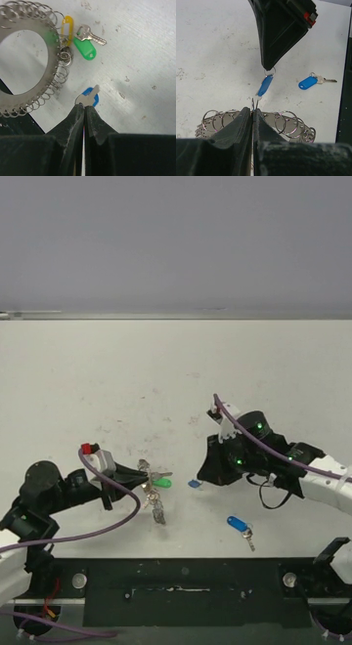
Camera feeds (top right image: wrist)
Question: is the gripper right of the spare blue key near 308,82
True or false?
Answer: False.

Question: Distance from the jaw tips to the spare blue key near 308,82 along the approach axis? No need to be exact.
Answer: Approx. 16 centimetres.

